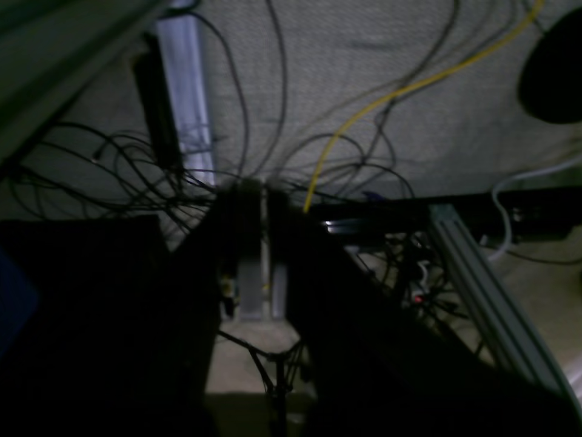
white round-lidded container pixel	Can't see any white round-lidded container
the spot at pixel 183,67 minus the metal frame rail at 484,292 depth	-10.3 cm
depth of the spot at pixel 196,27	47.2 cm
